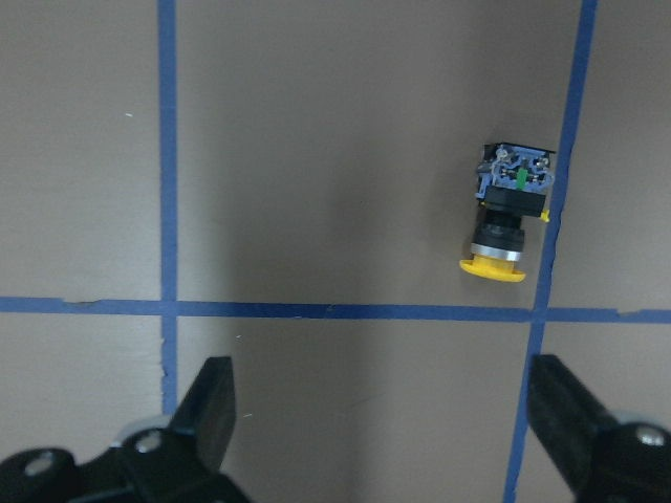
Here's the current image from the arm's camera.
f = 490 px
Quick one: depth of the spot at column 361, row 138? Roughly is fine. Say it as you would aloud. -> Twenty-nine centimetres.
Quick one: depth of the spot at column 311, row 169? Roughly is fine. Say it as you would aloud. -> Twenty-nine centimetres.
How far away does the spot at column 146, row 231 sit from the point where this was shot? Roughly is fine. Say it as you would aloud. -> Twenty-nine centimetres.
